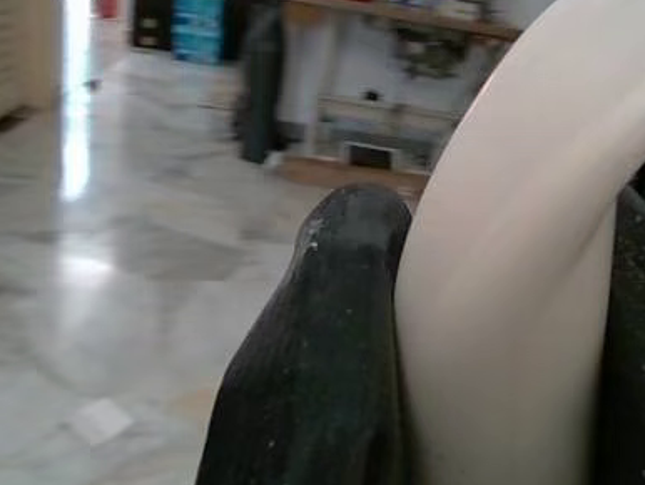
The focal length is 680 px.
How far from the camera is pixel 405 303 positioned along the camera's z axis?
65 millimetres

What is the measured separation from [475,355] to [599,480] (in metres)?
0.015

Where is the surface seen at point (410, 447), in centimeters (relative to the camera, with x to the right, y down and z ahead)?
(0.9, 2.0, 6.7)

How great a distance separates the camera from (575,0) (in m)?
0.066

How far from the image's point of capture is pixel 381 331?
6.3 cm

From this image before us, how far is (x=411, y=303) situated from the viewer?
64 mm

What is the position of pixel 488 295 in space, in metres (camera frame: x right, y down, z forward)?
(0.014, 0.004, 0.058)

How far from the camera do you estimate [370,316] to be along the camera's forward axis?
63 millimetres

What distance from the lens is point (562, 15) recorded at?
6.6cm

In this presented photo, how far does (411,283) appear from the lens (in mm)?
64

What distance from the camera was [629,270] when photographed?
63 millimetres

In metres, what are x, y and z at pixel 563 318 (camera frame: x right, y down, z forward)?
(0.021, 0.007, 0.058)

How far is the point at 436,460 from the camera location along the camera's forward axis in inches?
2.57

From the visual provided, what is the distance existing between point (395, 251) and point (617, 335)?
0.077ft
